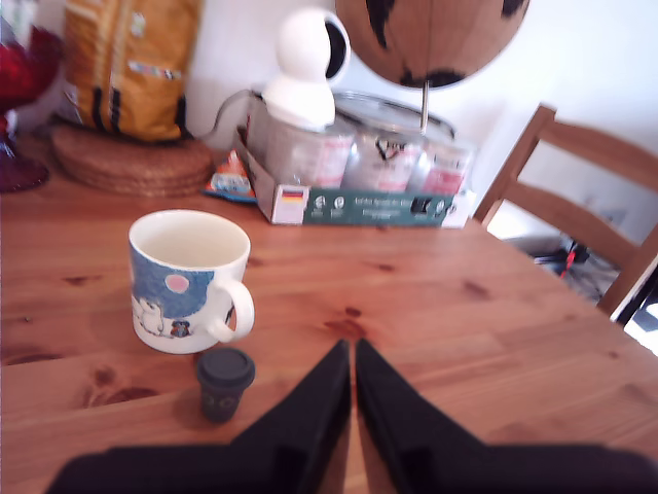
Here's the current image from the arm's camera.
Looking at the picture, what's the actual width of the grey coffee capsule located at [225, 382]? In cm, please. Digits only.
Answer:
3.1
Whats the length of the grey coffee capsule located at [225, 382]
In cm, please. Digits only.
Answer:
4.7
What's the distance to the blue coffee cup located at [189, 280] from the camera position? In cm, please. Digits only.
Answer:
30.5
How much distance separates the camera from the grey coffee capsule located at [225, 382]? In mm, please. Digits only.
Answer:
281
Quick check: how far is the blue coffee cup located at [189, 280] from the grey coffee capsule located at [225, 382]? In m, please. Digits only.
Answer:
0.071
